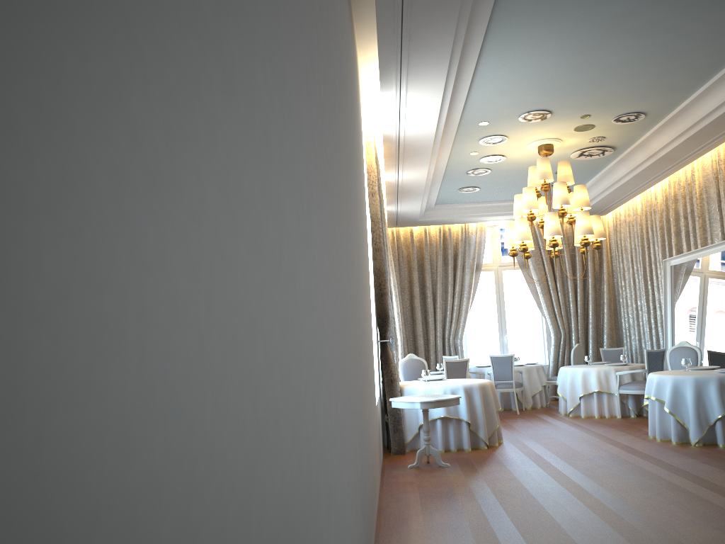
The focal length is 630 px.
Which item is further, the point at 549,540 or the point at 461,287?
the point at 461,287

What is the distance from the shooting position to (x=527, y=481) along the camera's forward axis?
6.11 meters

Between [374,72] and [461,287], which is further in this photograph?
[461,287]

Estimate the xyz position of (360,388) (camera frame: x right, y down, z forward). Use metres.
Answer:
(-0.01, 0.69, 3.71)

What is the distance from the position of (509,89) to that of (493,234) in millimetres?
7600

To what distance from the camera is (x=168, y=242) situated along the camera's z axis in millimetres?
611

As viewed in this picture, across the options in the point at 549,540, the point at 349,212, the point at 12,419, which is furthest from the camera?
the point at 549,540

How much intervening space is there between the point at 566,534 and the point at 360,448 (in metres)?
1.93

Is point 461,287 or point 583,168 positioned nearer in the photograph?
point 583,168

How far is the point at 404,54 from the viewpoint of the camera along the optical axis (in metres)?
5.85

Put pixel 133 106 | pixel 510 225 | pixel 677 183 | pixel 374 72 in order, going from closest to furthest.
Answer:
pixel 133 106, pixel 374 72, pixel 510 225, pixel 677 183

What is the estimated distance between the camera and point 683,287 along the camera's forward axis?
10334mm

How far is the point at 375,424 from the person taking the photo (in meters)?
5.95

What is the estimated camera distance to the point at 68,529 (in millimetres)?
401

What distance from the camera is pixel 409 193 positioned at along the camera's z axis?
444 inches

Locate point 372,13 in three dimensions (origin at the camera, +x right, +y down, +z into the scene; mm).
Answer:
(92, -2490, 6059)

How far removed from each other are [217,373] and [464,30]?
17.8ft

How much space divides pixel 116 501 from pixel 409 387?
7.92 m

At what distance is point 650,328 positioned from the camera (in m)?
12.4

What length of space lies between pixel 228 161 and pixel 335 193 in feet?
5.95

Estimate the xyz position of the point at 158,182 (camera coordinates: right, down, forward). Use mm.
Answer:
(-193, -85, 593)

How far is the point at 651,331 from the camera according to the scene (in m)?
12.4

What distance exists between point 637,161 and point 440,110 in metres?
4.66
